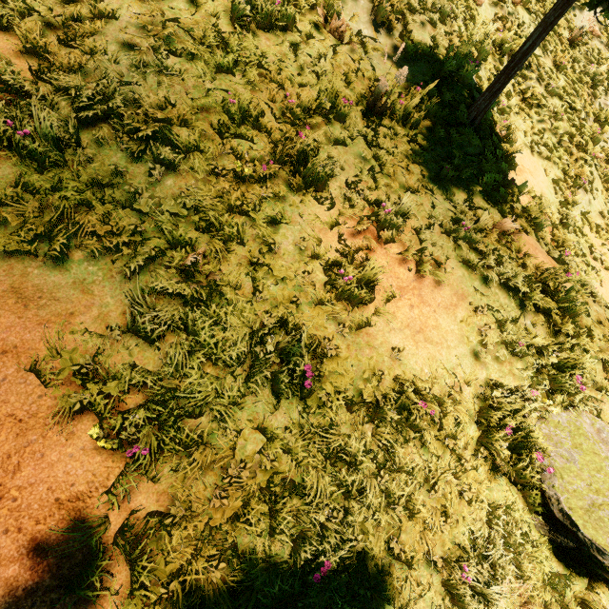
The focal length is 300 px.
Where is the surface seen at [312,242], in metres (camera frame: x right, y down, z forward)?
(0.09, -0.67, 3.26)

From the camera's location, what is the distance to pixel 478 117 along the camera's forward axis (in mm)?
4863

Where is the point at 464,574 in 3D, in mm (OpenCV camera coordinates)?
(1385, 2331, 2631)

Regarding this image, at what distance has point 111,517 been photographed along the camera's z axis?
2.11 metres

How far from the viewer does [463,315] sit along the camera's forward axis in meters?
3.66

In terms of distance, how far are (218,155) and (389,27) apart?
418cm

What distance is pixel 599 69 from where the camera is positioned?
367 inches

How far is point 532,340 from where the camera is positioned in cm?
370

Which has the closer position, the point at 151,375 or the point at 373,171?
the point at 151,375

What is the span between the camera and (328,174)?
3.64 meters

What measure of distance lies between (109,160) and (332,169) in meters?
2.18

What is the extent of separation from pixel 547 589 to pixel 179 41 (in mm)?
6697

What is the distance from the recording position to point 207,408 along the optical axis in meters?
2.43

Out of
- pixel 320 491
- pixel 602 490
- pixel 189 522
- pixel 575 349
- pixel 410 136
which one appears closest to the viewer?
pixel 189 522

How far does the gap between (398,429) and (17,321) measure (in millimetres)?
3261

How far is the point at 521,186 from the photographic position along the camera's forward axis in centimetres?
538

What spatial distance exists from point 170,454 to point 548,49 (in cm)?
1293

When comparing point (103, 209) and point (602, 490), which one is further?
point (602, 490)

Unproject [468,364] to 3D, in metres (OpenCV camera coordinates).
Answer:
(1.87, 0.69, 3.47)

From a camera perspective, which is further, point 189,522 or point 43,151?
point 43,151

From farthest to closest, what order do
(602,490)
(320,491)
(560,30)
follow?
(560,30) → (602,490) → (320,491)

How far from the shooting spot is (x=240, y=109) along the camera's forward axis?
325cm

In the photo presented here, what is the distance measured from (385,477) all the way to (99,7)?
5339mm
